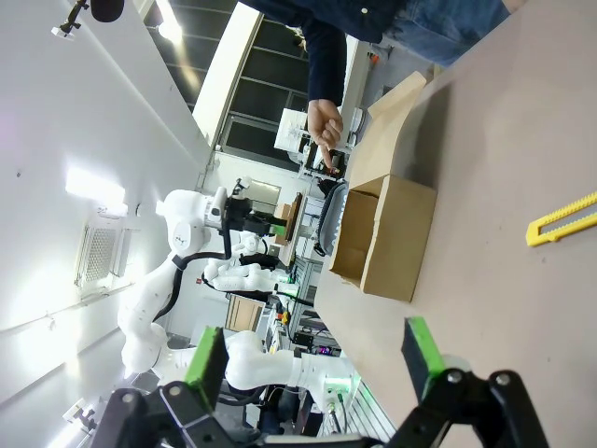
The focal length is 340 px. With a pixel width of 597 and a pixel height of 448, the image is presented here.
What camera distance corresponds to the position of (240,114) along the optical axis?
19.602 feet

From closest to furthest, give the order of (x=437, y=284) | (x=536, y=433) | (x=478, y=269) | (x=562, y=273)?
1. (x=536, y=433)
2. (x=562, y=273)
3. (x=478, y=269)
4. (x=437, y=284)

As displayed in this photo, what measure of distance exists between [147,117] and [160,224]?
1.750 meters

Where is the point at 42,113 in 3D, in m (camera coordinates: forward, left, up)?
(1.615, 1.636, 0.756)

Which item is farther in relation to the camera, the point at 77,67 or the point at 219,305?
the point at 219,305

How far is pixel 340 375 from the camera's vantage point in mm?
955

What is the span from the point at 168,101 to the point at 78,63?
5.872ft

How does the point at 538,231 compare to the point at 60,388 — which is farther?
the point at 60,388

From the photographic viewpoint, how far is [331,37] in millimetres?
673

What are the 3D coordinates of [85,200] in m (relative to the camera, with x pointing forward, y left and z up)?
(2.437, 1.794, 0.266)

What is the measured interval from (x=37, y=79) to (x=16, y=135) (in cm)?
36.5

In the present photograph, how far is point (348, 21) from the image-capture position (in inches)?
23.23

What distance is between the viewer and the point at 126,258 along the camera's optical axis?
3.449 meters

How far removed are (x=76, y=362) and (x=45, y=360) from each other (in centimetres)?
64.3

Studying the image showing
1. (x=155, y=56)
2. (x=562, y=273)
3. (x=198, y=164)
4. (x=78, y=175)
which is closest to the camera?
(x=562, y=273)

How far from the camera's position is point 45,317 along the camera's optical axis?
2035 mm

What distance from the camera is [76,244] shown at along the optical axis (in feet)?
7.922

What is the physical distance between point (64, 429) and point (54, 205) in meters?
2.269

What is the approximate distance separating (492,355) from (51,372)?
3.224 m

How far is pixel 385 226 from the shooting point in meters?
0.488

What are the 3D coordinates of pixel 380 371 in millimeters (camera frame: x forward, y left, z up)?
(529, -138, -236)

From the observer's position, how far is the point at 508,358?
0.259 m

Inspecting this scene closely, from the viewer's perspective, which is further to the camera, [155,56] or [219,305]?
[219,305]
